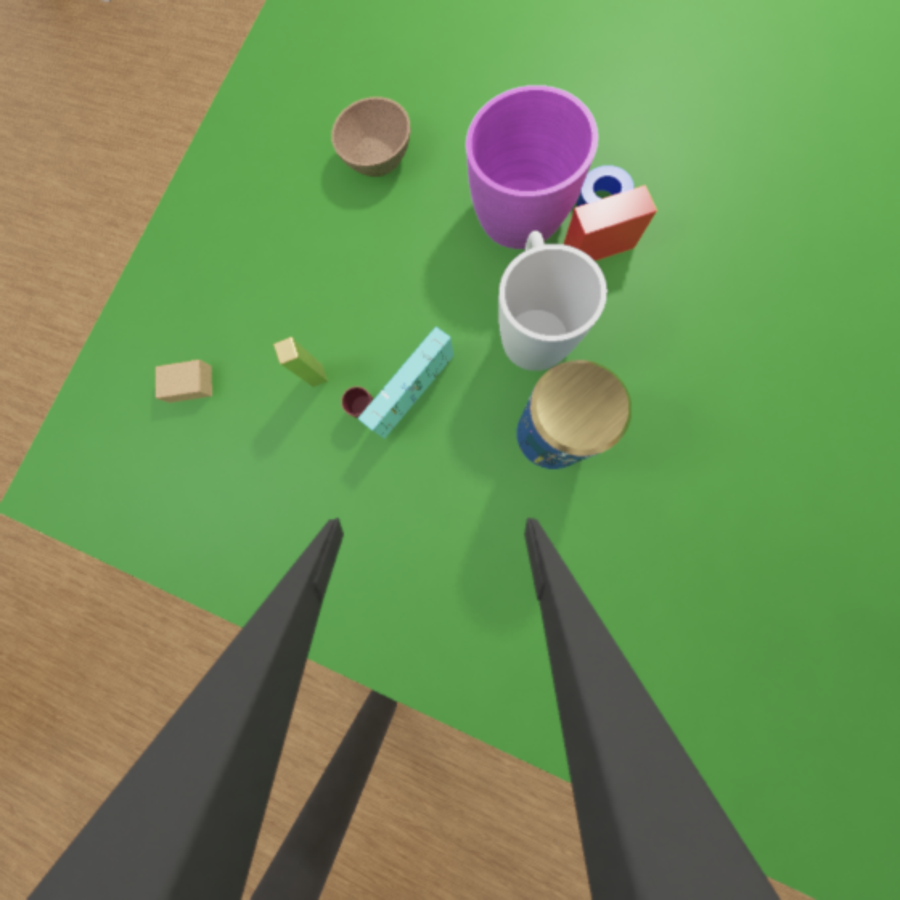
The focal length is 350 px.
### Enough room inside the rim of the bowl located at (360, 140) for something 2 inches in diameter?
Yes

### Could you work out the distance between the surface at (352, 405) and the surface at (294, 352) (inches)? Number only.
3

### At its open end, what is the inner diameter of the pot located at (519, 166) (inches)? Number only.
4

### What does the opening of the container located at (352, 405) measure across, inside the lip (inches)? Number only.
1

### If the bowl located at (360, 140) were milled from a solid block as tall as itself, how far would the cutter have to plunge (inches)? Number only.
1

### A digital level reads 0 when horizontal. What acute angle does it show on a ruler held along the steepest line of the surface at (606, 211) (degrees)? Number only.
0

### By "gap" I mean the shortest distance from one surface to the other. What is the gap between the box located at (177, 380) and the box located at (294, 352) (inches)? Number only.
5

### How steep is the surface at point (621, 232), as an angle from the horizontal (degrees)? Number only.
90

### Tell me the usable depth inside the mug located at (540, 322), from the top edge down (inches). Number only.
3

